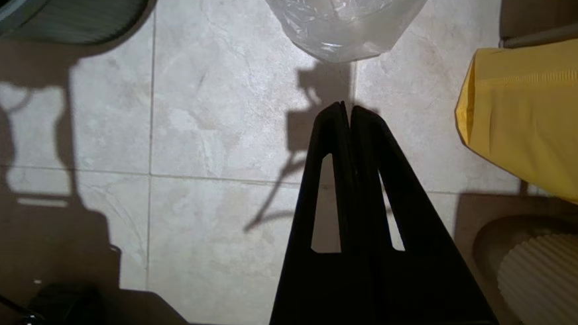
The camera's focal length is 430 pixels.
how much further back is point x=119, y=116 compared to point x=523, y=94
The gap is 193 millimeters.
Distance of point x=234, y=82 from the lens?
Close to 643 millimeters.
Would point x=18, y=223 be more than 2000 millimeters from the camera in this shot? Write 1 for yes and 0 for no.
0
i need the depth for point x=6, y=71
About 652 millimeters from the camera.
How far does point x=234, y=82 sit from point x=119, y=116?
It comes to 180 millimeters.
